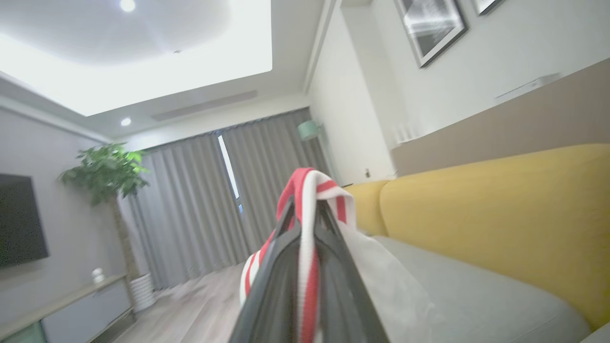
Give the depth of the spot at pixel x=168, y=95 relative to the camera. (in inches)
From the viewpoint of this photo, the spot at pixel x=168, y=95 is 111.8 in away.
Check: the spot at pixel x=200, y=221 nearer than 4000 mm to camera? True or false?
true
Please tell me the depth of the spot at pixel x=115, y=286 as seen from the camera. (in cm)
The spot at pixel x=115, y=286 appears at a camera distance of 211.2 cm.
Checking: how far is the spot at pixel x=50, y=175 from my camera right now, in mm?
The distance from the camera to the spot at pixel x=50, y=175 is 2145 mm.
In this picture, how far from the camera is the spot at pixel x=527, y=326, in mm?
In this image, the depth of the spot at pixel x=527, y=326 is roughly 516 mm.
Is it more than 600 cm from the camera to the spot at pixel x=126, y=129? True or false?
false
